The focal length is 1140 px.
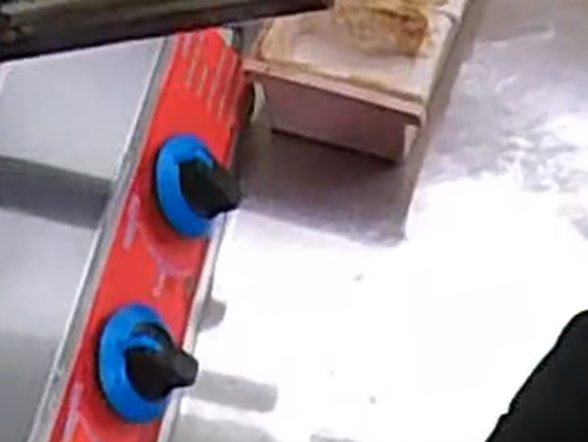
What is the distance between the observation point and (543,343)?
2.603 feet

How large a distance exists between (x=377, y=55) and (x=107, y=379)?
0.284 m

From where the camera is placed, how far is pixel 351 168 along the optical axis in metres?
0.731

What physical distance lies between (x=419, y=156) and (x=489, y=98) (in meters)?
0.073

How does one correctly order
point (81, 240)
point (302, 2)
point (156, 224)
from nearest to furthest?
point (302, 2) → point (156, 224) → point (81, 240)

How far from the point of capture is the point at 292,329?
774 mm

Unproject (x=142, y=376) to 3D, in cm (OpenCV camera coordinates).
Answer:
(-7.3, 7.5, 57.3)

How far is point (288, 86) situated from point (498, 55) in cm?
16.9

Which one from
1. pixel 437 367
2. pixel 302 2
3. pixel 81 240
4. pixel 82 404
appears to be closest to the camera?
pixel 302 2

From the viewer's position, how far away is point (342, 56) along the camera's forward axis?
0.728 meters

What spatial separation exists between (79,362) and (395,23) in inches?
11.77

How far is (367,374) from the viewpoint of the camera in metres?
0.796

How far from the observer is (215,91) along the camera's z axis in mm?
696

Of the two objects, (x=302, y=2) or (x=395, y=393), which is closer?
(x=302, y=2)

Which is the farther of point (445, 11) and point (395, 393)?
point (395, 393)

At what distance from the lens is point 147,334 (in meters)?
0.569

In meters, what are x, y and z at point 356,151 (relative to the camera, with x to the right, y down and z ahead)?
(0.040, -0.045, 0.735)

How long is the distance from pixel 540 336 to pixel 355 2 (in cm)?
26.7

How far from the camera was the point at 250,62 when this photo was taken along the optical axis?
27.58 inches

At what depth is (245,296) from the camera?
0.756 m

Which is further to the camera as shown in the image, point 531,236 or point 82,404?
point 531,236

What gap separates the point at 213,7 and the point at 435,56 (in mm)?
225

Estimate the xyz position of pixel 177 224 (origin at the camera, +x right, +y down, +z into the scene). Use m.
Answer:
(-0.064, 0.002, 0.639)
